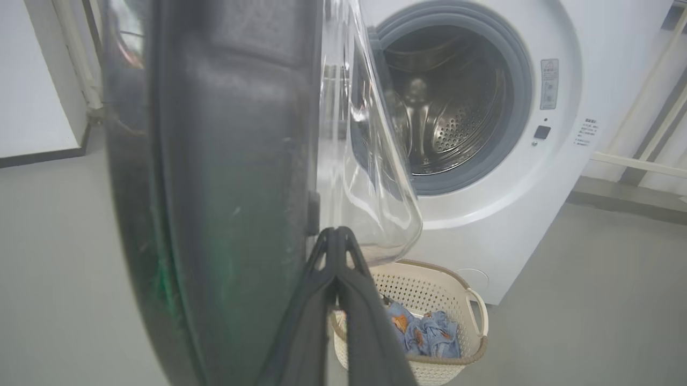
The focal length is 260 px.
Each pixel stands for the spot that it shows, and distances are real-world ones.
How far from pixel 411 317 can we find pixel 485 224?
0.251m

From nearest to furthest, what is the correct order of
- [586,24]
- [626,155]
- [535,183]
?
[586,24] → [535,183] → [626,155]

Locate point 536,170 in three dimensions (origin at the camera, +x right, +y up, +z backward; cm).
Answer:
(35.5, 3.1, -47.7)

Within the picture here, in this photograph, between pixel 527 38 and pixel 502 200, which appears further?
pixel 502 200

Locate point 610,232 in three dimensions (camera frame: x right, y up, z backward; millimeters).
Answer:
(1072, -180, -1017)

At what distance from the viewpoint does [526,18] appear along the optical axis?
37.3 centimetres

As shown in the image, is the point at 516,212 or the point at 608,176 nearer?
the point at 516,212

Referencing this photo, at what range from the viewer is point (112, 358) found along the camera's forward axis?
0.474 meters

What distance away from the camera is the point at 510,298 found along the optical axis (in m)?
0.688

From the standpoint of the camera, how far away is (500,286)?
1.995 ft

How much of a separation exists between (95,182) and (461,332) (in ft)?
4.127

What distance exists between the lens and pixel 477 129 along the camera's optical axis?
1.603ft

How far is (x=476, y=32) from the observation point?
1.288ft

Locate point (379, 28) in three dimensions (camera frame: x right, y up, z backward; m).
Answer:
(0.058, 0.247, -0.408)

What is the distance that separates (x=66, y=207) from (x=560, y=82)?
1.317 meters

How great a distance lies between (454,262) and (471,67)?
0.404m

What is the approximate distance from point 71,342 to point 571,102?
0.994 m

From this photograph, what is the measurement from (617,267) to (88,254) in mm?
1581

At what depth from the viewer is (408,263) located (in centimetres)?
59.8

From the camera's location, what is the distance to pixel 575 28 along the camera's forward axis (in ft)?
1.184

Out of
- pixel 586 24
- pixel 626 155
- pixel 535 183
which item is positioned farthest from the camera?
pixel 626 155

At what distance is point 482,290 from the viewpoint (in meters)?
0.622
